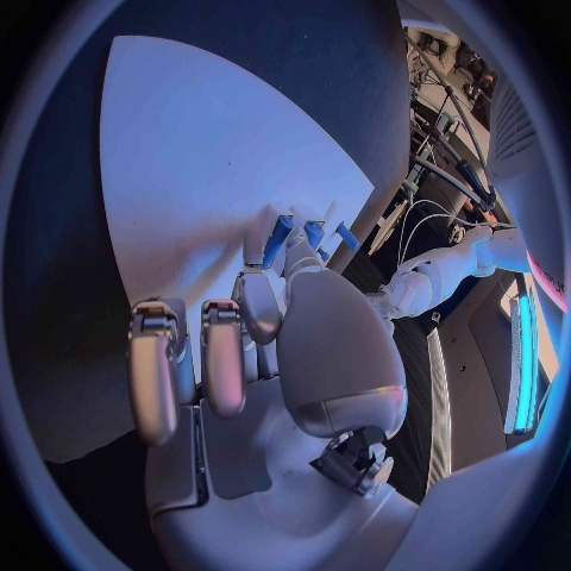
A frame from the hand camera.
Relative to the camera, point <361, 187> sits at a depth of 23.4cm.
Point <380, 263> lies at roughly 240.3cm from the camera.
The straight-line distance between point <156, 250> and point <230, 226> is 5.4cm.
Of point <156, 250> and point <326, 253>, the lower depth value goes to point <156, 250>.
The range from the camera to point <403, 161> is 33.1cm.
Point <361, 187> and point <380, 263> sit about 266.4cm from each other.
